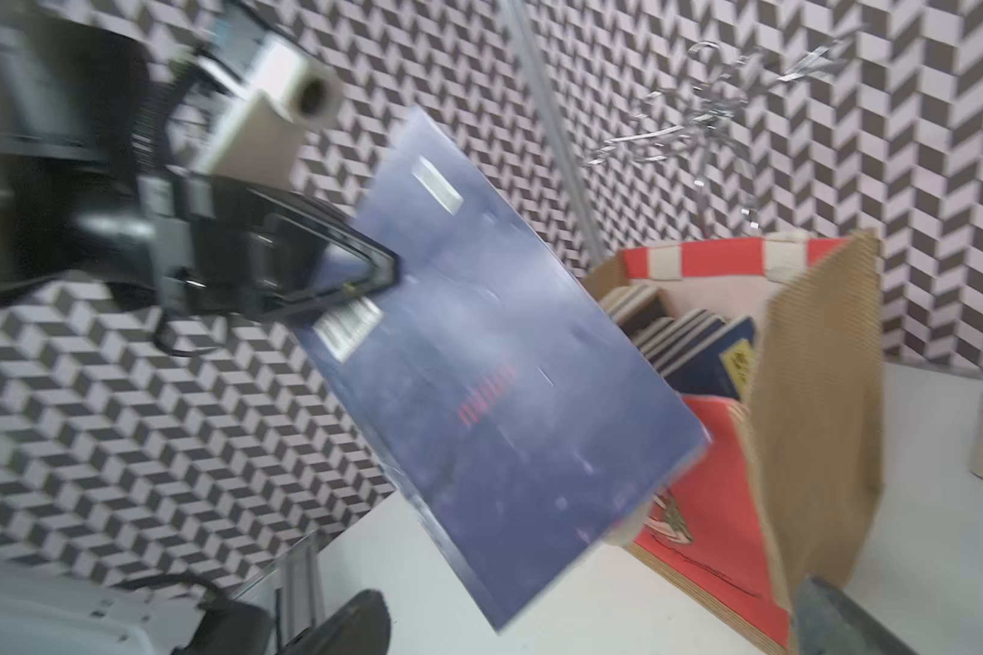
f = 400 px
lateral correction for the navy book @ (528,430)	left
fingers to the navy book @ (528,430) forward along the tool axis (cm)	10.8
